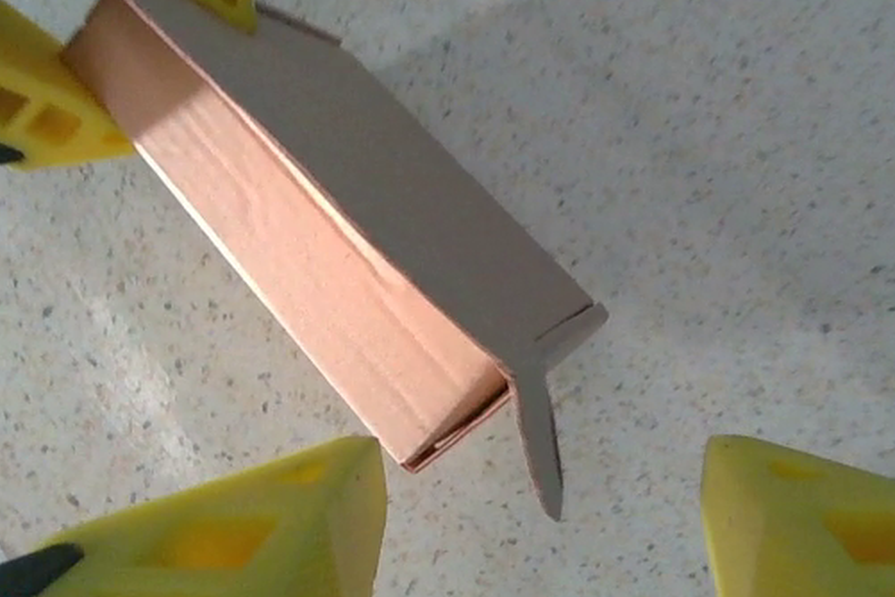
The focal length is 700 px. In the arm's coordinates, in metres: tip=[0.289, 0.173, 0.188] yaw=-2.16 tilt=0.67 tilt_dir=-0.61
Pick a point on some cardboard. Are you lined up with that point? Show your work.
Cardboard: at (443, 353)
Spot straight below the gripper: (538, 429)
Gap right in the image ≈ -0.021 m
Gap up in the image ≈ 0.016 m
Image right, in the arm's axes = (cos(yaw), sin(yaw)) = (cos(-2.16), sin(-2.16)) = (-0.556, -0.831)
Image up, in the arm's axes = (-sin(yaw), cos(yaw)) = (0.831, -0.556)
Move = gap right × image right + gap up × image up = -0.021 × (-0.556, -0.831) + 0.016 × (0.831, -0.556) = (0.025, 0.009) m
Goal = tip + move = (0.289, 0.173) + (0.025, 0.009) = (0.314, 0.182) m
Distance to move = √(0.025² + 0.009²) = 0.027 m
Lined up (within 0.02 m)? 0.027 ≥ 0.02, so no
